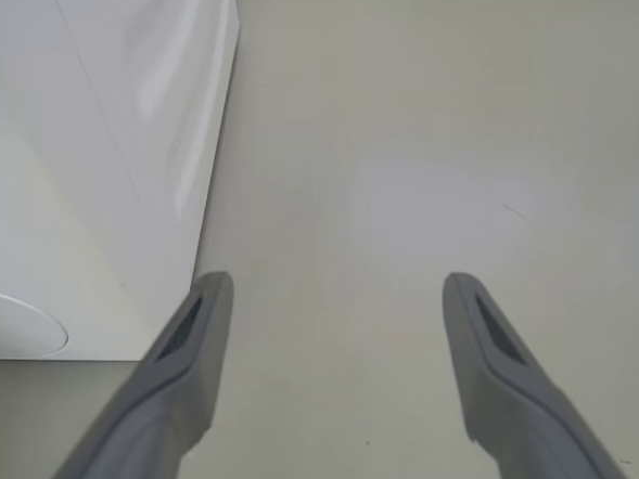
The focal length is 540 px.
[request] Check if the surface at (x=68, y=366) is closer to camera than the surface at (x=602, y=236).
[reply] yes
[request] For this image, is the camera closer to the surface at (x=60, y=358) or not, when compared with the surface at (x=547, y=207)?
[reply] yes
[request] In terms of distance from the camera, does the surface at (x=506, y=128) exceed the surface at (x=16, y=36)?
[reply] yes
[request] How far off is the surface at (x=473, y=176) from whoever took this picture, in cm? No need to be exact.
[reply] 47 centimeters
[request] Please give distance of the surface at (x=16, y=36) from the surface at (x=506, y=128). Give it in cm. No need to be exact.
[reply] 44 centimeters
